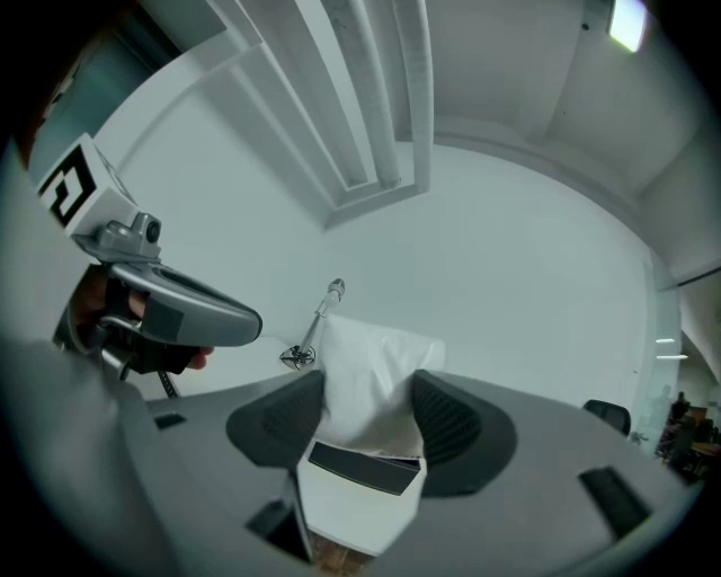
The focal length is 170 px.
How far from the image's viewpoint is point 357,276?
0.86 metres

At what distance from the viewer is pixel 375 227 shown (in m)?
0.90

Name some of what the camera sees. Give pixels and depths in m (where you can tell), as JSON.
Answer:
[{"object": "tissues", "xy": [371, 362], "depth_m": 0.106}, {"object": "box", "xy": [364, 470]}]

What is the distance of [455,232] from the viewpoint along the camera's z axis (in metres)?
0.77

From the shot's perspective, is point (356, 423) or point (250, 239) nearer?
point (356, 423)

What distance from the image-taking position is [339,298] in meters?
0.57

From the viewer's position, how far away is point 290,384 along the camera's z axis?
0.266 ft

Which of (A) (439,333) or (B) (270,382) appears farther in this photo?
(A) (439,333)

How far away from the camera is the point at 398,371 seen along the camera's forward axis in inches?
4.06

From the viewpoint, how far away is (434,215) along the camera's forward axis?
819mm

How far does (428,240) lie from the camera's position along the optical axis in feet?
2.61

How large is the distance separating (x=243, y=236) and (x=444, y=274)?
883 mm

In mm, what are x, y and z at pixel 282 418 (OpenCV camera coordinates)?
(-38, 62, 63)

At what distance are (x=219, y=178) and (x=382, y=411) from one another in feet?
2.57

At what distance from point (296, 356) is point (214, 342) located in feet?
2.12

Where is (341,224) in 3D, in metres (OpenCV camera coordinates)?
(-0.124, -0.363, 0.971)

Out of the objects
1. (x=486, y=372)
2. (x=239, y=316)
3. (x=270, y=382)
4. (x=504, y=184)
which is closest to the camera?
(x=270, y=382)

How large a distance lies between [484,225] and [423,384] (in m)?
0.94
